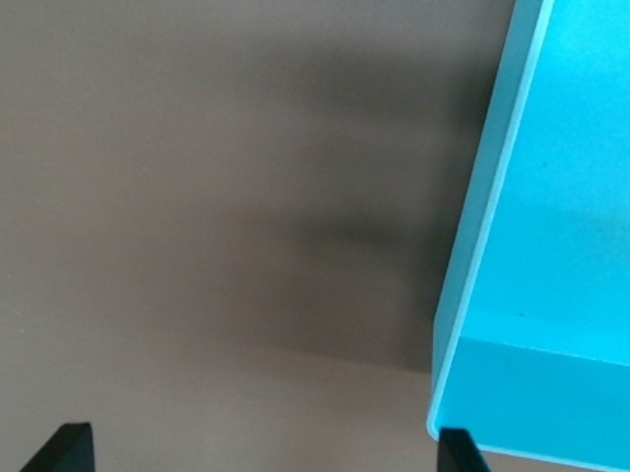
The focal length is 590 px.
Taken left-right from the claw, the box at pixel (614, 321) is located 22.2 cm right.
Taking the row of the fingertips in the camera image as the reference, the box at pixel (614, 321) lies above it.
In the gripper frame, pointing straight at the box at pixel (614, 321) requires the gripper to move down.
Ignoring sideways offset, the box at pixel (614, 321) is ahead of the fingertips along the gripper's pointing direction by 23.3 cm.
